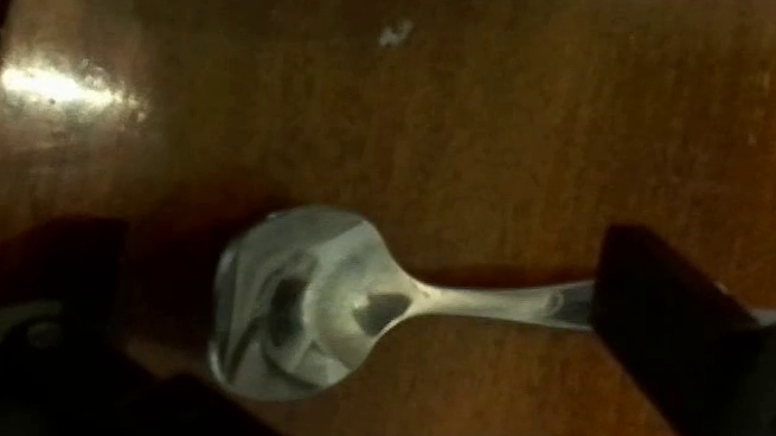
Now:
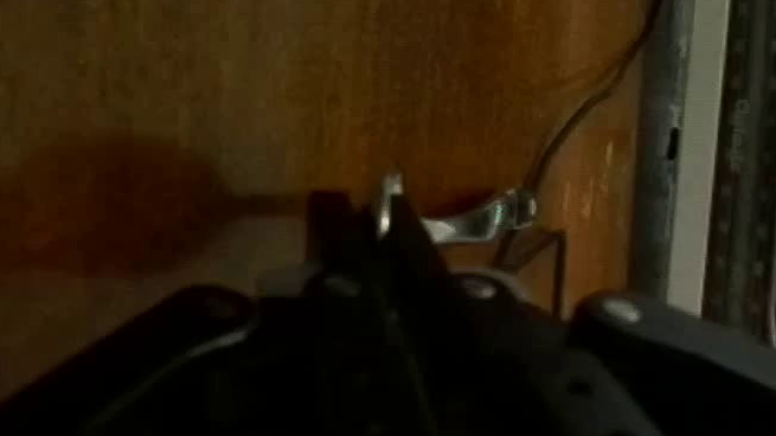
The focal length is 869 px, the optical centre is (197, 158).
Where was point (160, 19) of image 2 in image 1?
[334, 101]
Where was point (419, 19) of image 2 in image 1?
[641, 142]
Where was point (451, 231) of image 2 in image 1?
hidden
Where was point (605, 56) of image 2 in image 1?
out of view
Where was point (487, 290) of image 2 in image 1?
on the gripper
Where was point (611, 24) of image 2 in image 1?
out of view
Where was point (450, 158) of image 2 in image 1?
hidden
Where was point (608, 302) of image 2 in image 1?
on the gripper
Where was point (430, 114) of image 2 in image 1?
hidden
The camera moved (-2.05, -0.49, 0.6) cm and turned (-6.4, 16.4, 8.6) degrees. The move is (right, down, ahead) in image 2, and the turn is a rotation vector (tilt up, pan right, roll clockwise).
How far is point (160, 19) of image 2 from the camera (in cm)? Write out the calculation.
Match in image 1: (334, 101)
Lens distortion: small
Corrected for the turn = (334, 101) rotated by (6.4, -16.4, -8.6) degrees = (67, 1)
Disparity in x = 67 - 160 = -93 px
Pixels from centre = 67 - 197 = -130 px
Depth = (focal length · move right - pixels from centre · move ahead) / disparity = (869 · (-2.05) - (-130) · 0.6) / (-93) = (-1781.45 - (-78)) / (-93) = -1703.45 / (-93) = 18.3 cm
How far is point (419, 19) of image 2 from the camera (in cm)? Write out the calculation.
Match in image 1: (641, 142)
Lens distortion: small
Corrected for the turn = (641, 142) rotated by (6.4, -16.4, -8.6) degrees = (351, 7)
Disparity in x = 351 - 419 = -68 px
Pixels from centre = 351 - 197 = 154 px
Depth = (focal length · move right - pixels from centre · move ahead) / disparity = (869 · (-2.05) - 154 · 0.6) / (-68) = (-1781.45 - 92.4) / (-68) = -1873.85 / (-68) = 27.6 cm
